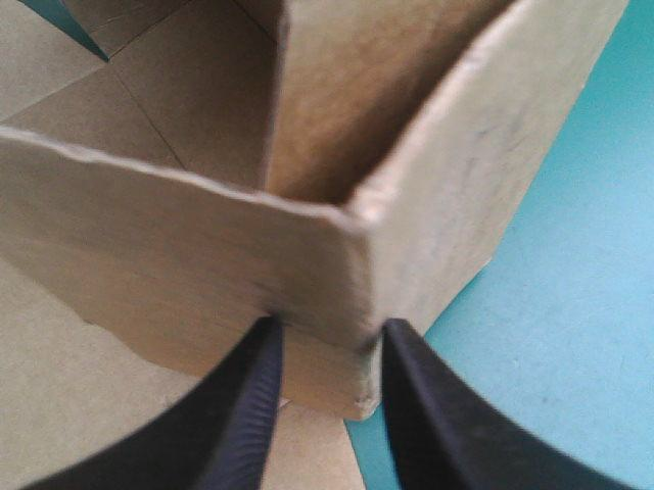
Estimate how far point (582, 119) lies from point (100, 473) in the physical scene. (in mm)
310
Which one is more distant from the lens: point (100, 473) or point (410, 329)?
point (410, 329)
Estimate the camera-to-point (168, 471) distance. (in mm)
62
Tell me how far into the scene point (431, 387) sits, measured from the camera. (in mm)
88
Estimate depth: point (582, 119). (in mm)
299
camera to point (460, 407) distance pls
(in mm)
81
